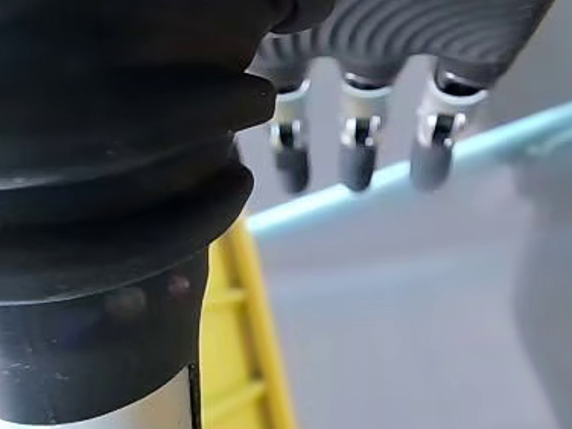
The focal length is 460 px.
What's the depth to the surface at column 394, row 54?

The camera is 12 centimetres from the surface at column 394, row 54.

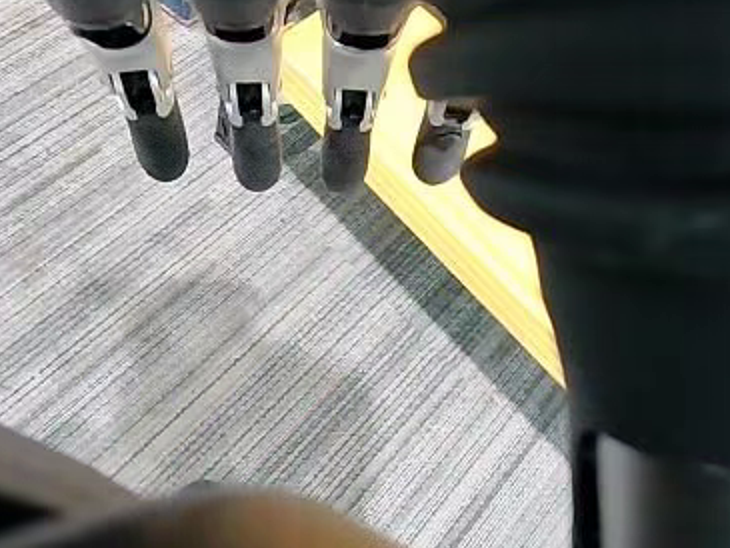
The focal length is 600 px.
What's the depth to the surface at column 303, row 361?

The camera is 62 centimetres from the surface at column 303, row 361.

